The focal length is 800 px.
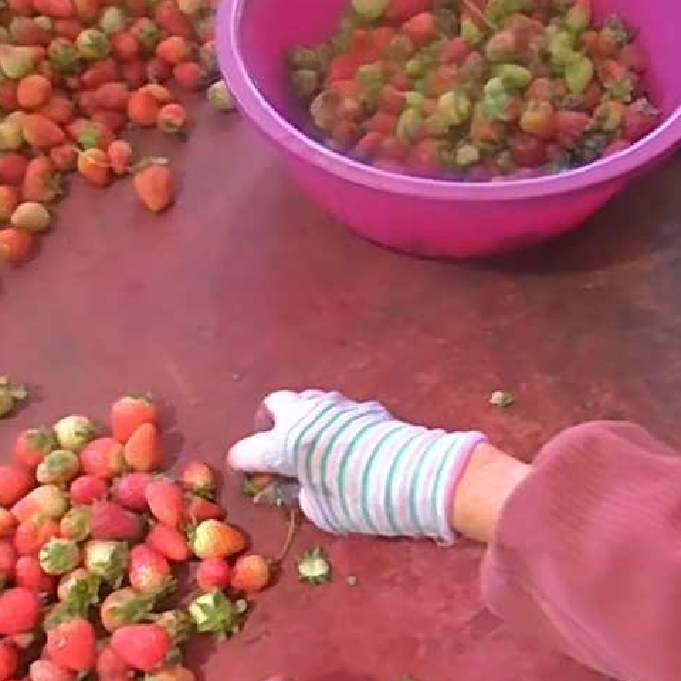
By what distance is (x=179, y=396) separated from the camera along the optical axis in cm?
53.2

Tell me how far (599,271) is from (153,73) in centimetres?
40.2

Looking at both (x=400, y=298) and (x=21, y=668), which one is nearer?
(x=21, y=668)

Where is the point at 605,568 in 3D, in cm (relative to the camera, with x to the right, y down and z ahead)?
(11.0, 9.5, 33.0)

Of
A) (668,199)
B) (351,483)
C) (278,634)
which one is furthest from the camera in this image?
(668,199)

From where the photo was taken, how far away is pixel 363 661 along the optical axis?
0.439 meters

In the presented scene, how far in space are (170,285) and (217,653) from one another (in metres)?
0.257

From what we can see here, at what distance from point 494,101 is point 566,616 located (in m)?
0.359

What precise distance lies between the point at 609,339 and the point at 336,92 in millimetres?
276

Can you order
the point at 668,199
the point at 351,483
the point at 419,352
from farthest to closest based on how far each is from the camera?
1. the point at 668,199
2. the point at 419,352
3. the point at 351,483

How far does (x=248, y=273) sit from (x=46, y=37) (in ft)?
0.854

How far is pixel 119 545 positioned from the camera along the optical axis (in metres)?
0.456

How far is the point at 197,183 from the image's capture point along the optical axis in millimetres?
629

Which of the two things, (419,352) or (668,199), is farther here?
(668,199)

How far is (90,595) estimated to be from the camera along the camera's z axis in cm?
44.2

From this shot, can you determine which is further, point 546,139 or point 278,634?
point 546,139

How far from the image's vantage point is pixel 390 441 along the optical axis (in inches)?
16.02

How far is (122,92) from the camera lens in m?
0.643

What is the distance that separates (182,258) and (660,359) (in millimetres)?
344

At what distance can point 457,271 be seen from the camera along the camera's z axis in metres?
0.579

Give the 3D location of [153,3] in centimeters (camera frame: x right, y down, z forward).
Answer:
(-15.9, -28.8, 68.2)

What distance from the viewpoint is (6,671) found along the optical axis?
0.427 metres

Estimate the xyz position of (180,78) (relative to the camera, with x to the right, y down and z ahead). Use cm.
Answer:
(-13.5, -22.1, 67.3)
